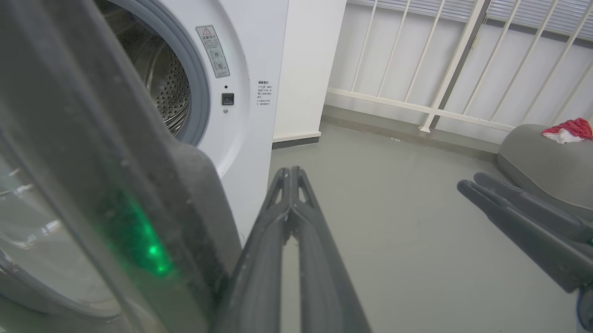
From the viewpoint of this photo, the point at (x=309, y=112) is 1304 millimeters away.
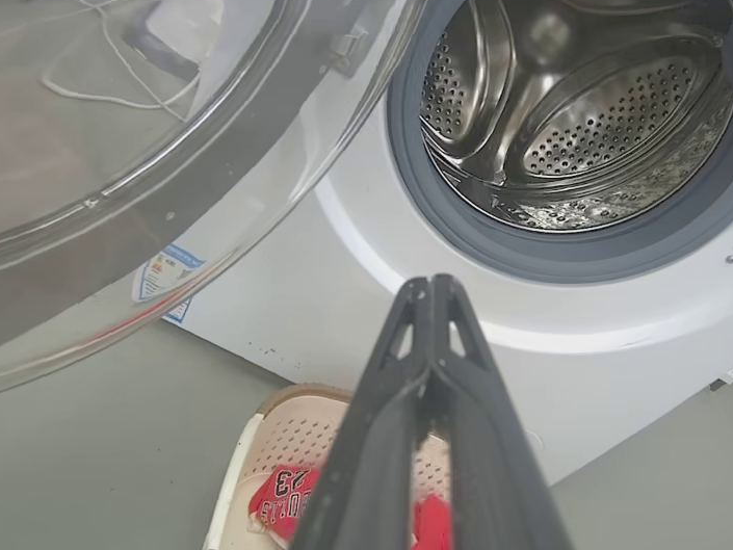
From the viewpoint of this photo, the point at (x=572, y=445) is 630 millimeters away.
